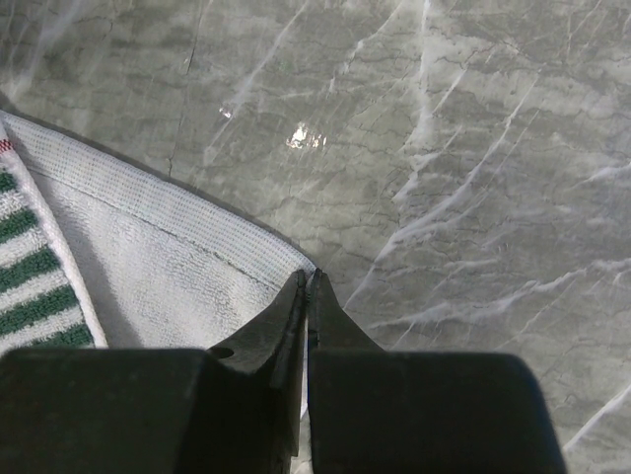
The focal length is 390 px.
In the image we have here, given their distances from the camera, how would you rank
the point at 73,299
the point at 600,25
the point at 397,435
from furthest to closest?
the point at 73,299 > the point at 600,25 > the point at 397,435

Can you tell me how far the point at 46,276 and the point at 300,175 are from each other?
116mm

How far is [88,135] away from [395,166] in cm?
12.0

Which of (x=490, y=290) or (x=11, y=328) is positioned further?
(x=11, y=328)

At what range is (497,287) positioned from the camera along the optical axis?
14.6cm

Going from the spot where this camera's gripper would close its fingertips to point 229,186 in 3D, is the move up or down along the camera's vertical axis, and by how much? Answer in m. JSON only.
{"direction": "up", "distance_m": 0.037}

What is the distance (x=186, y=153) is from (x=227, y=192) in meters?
0.02

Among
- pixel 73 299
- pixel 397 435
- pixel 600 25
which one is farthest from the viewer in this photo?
pixel 73 299

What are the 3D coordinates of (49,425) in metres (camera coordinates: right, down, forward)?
(-0.021, 0.015, 0.030)

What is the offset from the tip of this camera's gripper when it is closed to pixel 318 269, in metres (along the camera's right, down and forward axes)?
(0.004, -0.005, 0.001)

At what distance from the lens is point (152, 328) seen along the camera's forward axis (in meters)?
0.17

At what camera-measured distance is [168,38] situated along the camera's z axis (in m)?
0.14

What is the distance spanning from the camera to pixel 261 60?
0.460 feet

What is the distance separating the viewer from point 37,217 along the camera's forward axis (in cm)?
15.6

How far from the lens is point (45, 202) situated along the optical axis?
156mm

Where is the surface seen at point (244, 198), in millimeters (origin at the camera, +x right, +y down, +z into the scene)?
(-31, -14, 149)

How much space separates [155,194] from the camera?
0.496 ft

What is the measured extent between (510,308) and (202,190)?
12.6 centimetres

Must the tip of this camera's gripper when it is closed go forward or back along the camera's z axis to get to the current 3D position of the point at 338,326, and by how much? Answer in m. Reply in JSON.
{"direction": "back", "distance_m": 0.058}

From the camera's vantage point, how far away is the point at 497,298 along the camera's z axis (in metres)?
0.15

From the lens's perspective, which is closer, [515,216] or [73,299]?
[515,216]

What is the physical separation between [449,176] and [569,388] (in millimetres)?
96

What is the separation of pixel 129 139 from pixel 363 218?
3.76 inches

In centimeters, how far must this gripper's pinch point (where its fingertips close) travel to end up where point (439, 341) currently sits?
5.6

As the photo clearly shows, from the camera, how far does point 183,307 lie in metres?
0.16

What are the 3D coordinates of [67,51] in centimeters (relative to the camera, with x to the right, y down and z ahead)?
(-9.8, -7.0, 14.6)

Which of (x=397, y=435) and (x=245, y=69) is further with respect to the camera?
(x=245, y=69)
